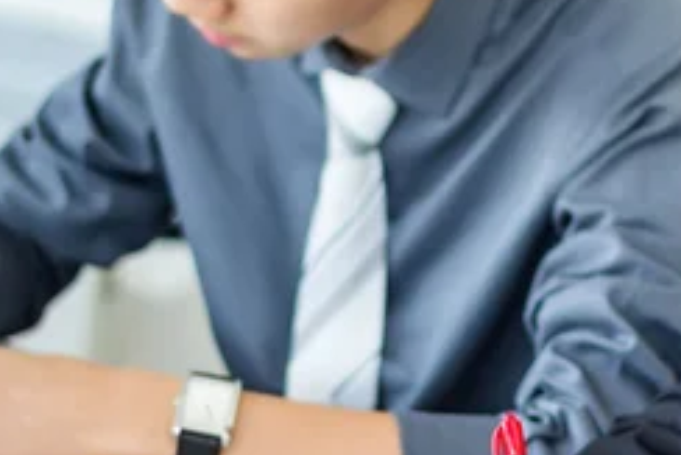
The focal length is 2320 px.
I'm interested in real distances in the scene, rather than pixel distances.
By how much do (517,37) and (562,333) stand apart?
11.7 inches

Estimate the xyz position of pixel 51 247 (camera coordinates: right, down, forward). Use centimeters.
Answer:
(-27, 2, 218)

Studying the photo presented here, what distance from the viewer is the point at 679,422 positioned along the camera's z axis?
1.56 m

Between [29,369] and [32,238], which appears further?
[32,238]

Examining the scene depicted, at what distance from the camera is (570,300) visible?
70.9 inches

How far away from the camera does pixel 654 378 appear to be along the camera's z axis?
1.76 m

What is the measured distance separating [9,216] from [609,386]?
0.68 meters

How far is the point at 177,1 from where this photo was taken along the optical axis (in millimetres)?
1850

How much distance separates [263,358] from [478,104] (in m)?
0.32

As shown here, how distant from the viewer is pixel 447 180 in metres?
1.97

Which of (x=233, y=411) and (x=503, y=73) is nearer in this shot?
(x=233, y=411)

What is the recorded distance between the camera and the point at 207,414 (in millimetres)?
1658

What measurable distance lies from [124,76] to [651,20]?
509 millimetres

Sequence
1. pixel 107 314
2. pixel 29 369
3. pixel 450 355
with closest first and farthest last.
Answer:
pixel 29 369 < pixel 450 355 < pixel 107 314

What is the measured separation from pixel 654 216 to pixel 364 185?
292 millimetres

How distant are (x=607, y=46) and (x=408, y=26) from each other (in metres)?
0.18

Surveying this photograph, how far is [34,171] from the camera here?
7.18 feet

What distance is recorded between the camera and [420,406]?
1996mm

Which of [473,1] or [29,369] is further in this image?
[473,1]

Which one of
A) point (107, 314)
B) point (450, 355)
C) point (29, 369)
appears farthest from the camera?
point (107, 314)

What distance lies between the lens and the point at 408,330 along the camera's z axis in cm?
200

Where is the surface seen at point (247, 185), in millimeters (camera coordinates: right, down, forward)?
(-83, -37, 2088)

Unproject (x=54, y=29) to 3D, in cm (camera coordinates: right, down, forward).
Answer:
(-42, -29, 344)
